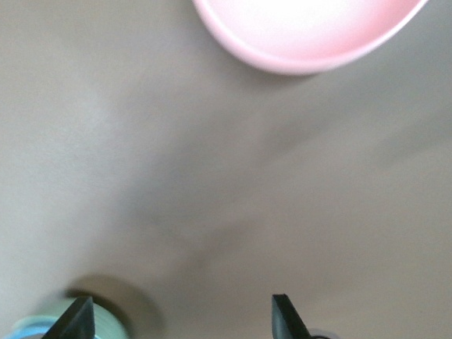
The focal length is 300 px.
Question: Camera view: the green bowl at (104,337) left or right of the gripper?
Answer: left

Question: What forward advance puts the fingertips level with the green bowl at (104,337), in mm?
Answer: approximately 145 mm

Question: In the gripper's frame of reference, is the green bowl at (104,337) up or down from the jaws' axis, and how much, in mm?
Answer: down 117 mm

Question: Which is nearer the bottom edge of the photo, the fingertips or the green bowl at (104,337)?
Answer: the green bowl at (104,337)

